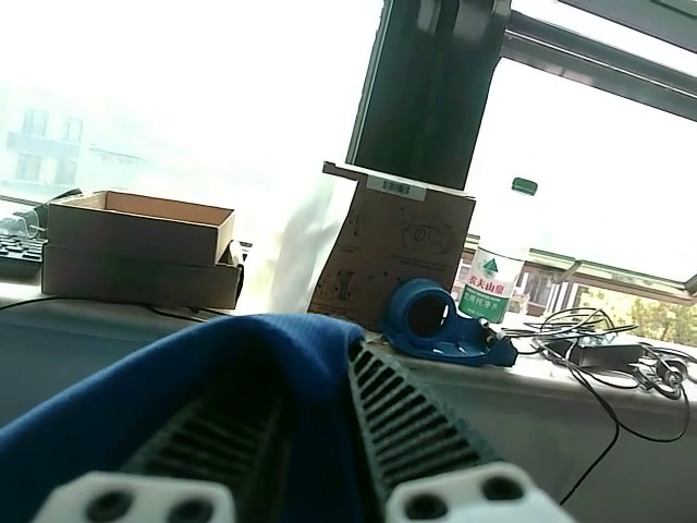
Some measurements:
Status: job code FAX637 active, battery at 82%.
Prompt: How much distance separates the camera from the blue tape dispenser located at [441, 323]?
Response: 55.6 cm

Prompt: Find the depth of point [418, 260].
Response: 56.9 cm

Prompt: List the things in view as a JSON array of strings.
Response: ["blue fabric", "gripper fingers", "cardboard boxes", "blue plastic object with a round opening", "plastic bottle", "tangled cables", "keyboard", "window", "window ledge"]

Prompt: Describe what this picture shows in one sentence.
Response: A gripper holds a piece of blue fabric in front of a bright window ledge with cardboard boxes, a blue plastic object, a bottle and tangled cables on it.

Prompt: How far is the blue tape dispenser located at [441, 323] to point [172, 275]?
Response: 30.4 cm

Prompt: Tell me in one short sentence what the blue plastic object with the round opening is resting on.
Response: It is resting on the window ledge.

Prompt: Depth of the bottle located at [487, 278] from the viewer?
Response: 59.2 cm

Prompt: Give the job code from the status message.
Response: FAX637

